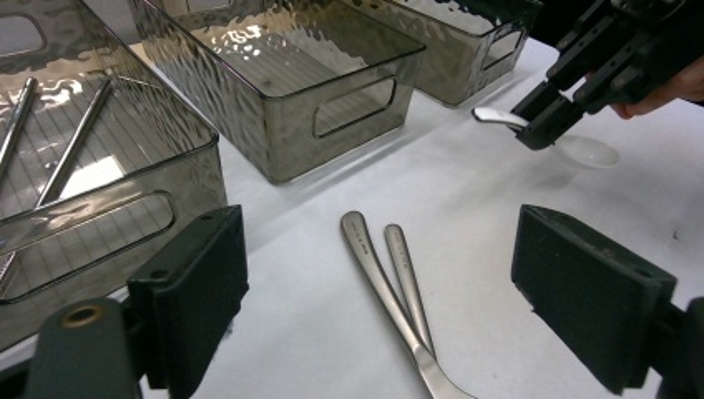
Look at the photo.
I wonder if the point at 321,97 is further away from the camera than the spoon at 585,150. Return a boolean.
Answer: False
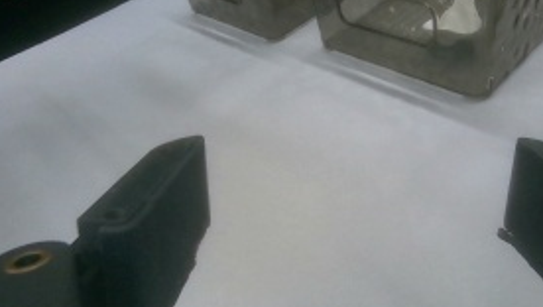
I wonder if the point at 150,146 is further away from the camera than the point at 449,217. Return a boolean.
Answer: True
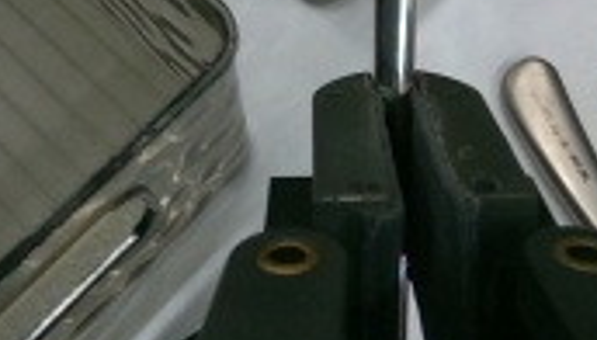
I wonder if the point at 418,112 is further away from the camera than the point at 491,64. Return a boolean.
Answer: False
